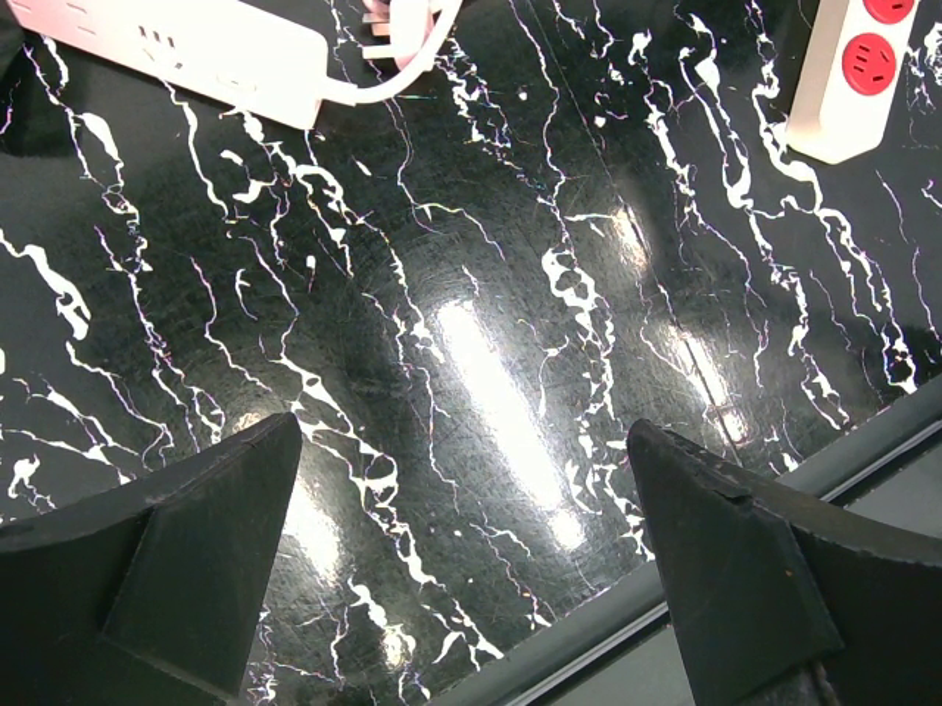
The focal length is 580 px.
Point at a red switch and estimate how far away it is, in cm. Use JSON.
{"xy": [869, 55], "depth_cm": 33.9}
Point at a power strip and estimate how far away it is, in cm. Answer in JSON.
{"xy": [839, 118], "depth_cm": 33.9}
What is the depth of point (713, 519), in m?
0.099
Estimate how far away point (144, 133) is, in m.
0.295
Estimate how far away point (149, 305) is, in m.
0.299
